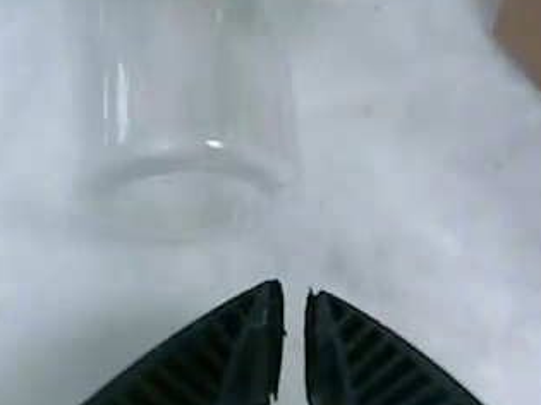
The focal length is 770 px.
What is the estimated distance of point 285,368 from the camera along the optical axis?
151 mm

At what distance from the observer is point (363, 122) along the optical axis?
171 mm

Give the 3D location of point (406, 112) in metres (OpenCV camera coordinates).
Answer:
(0.030, -0.020, 0.171)

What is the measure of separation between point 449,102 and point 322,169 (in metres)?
0.033

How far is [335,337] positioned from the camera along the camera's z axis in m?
0.120

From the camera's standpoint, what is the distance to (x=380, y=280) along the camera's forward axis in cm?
15.7

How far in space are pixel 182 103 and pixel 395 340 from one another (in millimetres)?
79

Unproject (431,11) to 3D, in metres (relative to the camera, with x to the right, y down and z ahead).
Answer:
(0.038, -0.045, 0.181)

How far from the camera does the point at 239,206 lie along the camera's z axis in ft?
0.541

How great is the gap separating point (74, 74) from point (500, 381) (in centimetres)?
11.3

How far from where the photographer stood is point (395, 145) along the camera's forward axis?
0.168m

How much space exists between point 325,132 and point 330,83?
0.49 inches

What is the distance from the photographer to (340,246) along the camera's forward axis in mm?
160

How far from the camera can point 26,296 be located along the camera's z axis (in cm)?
16.0

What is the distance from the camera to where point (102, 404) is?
10.3 centimetres

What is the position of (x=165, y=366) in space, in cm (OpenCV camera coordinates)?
(-1.5, 2.3, 11.1)
